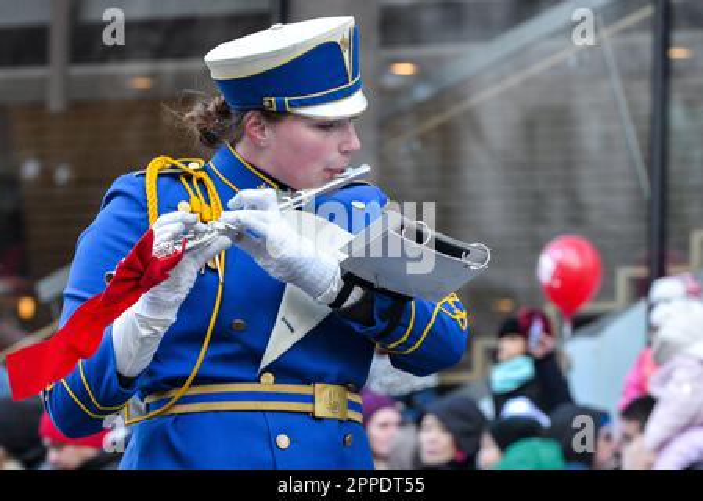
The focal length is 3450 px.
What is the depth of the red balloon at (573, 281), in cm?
1495.3
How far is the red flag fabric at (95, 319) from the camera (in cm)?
573.4
